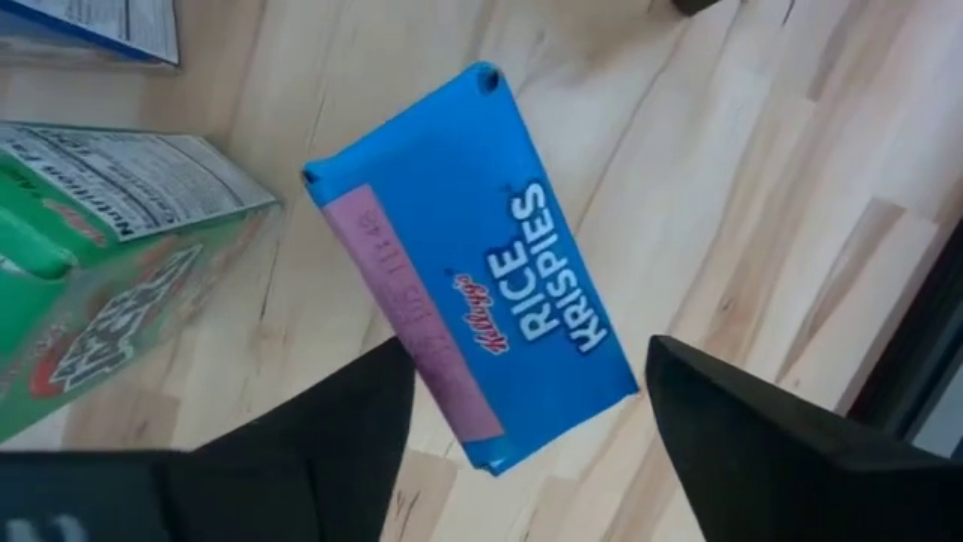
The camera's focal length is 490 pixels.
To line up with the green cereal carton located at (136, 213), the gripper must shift left.
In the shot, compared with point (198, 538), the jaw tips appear higher.
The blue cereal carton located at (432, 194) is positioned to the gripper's left.
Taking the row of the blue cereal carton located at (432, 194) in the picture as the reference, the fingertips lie below it.
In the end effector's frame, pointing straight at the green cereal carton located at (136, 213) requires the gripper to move up.
